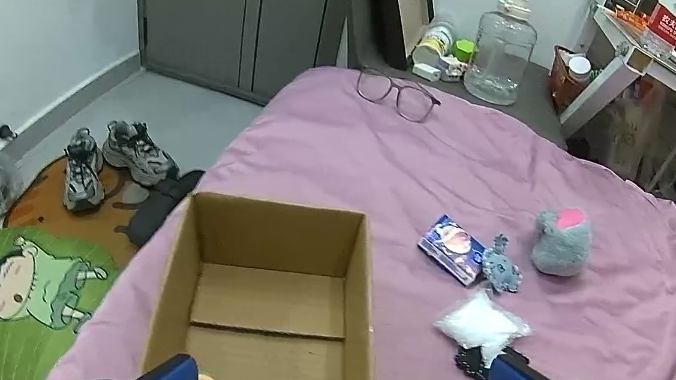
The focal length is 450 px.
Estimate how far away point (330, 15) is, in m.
1.174
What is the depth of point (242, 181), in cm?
50.5
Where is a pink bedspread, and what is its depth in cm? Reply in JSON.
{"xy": [657, 302], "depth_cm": 49.7}
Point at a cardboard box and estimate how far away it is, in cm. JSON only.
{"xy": [264, 294], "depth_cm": 41.4}
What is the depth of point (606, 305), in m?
0.476
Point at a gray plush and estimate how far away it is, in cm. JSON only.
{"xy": [561, 250], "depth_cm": 45.9}
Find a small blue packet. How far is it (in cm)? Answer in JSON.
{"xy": [457, 253], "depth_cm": 47.4}
